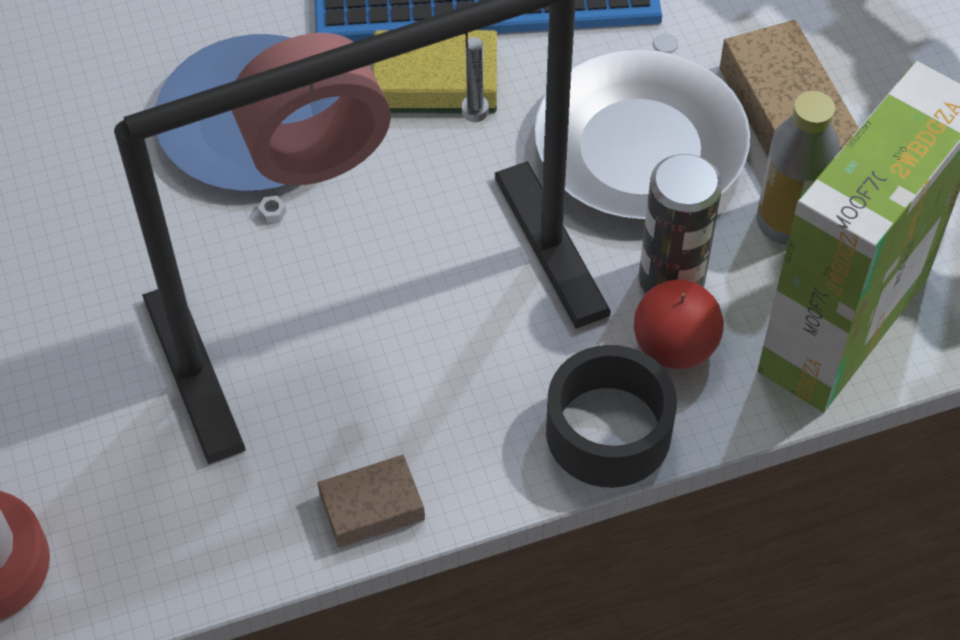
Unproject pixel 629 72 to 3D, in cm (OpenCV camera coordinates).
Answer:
(12.7, -21.0, 154.8)

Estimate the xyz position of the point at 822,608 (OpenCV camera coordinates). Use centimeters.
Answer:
(40.6, 34.2, 216.2)

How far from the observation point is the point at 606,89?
1.545m

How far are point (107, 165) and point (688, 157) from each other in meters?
0.493

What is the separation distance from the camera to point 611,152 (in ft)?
4.973

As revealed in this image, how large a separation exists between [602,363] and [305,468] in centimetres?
23.6

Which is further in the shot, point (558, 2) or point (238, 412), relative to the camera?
point (238, 412)

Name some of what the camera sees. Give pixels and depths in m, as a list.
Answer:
- box (371, 501): 1.324 m
- can (679, 221): 1.339 m

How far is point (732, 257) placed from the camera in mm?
1464

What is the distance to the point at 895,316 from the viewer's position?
141.8 cm

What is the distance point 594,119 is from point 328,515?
1.405 ft

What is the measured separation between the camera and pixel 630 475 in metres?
1.341

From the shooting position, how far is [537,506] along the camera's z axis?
1345 millimetres

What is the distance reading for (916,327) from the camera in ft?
4.682

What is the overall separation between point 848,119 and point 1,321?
69.8 centimetres

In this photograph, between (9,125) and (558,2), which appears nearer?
(558,2)

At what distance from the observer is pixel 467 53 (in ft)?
4.030

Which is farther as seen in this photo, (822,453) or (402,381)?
(822,453)
